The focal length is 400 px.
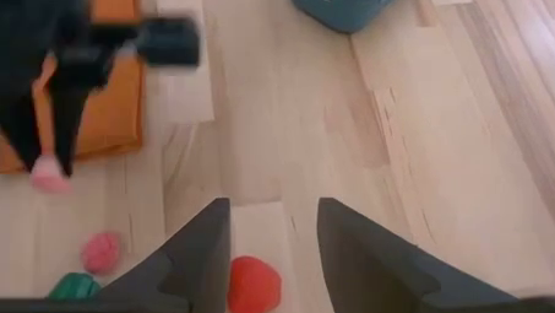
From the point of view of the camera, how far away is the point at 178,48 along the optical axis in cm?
19.7

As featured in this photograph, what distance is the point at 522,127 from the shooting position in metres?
0.358

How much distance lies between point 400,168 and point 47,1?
277 millimetres

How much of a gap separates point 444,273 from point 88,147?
29.1cm

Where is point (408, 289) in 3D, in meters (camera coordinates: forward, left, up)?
(0.064, -0.020, -0.020)

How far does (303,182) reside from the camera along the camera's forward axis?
12.72 inches

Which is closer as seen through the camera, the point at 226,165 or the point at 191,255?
the point at 191,255

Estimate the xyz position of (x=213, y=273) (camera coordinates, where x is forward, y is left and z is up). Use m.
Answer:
(0.074, 0.012, -0.022)

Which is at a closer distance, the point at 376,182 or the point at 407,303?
the point at 407,303

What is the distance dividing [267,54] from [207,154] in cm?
11.5

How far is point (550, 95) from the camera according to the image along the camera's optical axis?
37.4 cm

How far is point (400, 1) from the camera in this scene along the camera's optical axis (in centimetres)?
41.0

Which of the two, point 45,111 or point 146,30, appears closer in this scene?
point 146,30

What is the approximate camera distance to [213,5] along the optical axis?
1.293 ft

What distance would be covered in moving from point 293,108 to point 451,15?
0.640ft

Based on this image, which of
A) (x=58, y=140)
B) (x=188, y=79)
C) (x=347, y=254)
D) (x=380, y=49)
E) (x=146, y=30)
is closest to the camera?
(x=347, y=254)

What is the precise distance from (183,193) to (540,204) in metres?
0.281

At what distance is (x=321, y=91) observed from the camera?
35.9cm

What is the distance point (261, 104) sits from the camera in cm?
34.9

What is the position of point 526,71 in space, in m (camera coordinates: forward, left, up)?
(0.383, -0.227, 0.078)

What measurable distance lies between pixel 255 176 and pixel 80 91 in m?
0.156

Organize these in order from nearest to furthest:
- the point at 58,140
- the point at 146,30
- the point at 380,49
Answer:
the point at 146,30, the point at 58,140, the point at 380,49

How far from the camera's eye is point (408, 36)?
15.41 inches
